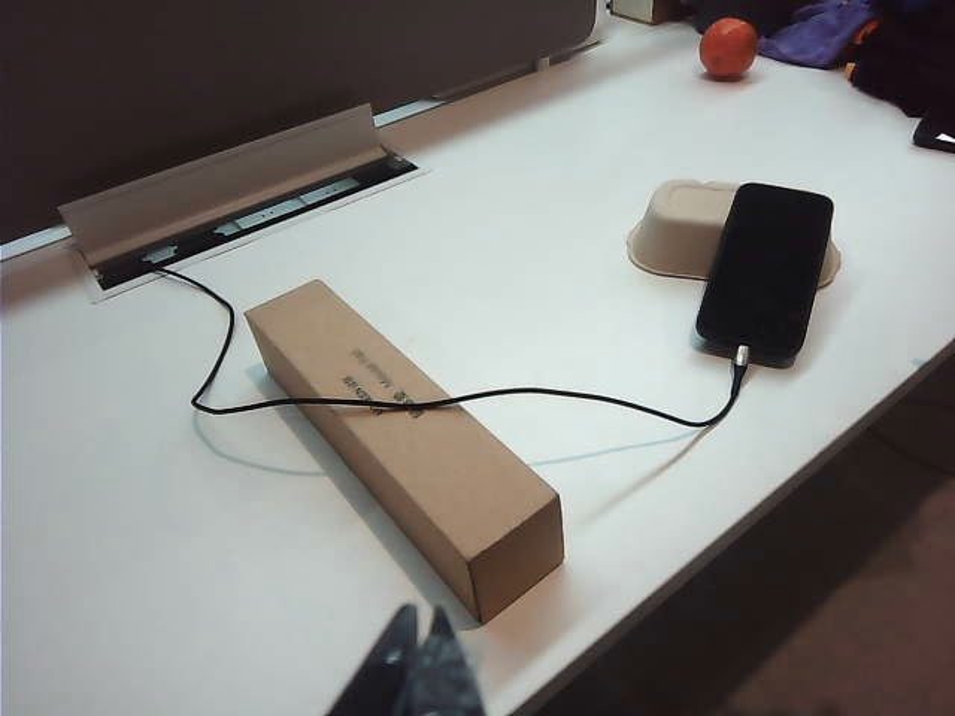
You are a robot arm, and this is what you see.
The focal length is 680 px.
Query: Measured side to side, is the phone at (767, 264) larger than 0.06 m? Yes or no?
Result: Yes
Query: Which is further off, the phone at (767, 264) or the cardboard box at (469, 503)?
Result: phone
